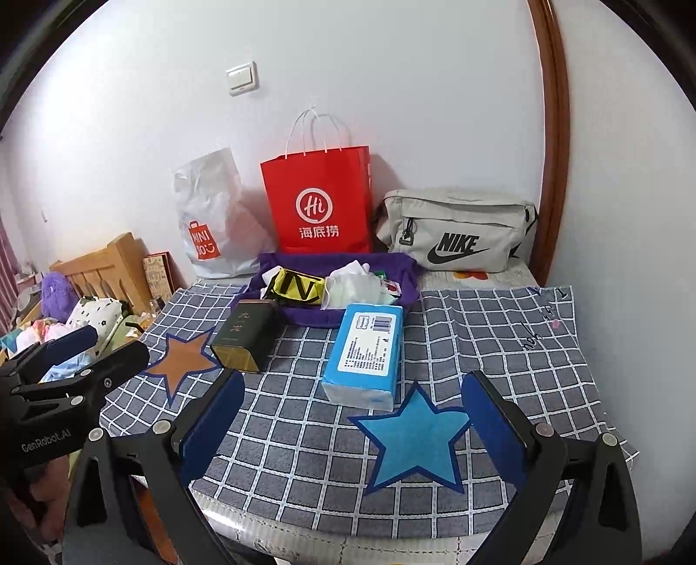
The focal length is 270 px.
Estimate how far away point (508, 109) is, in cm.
46.2
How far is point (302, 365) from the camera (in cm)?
40.7
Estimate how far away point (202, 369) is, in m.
0.411
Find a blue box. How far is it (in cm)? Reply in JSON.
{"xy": [361, 369], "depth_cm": 32.6}
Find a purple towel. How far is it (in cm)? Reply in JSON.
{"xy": [399, 267], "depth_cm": 55.6}
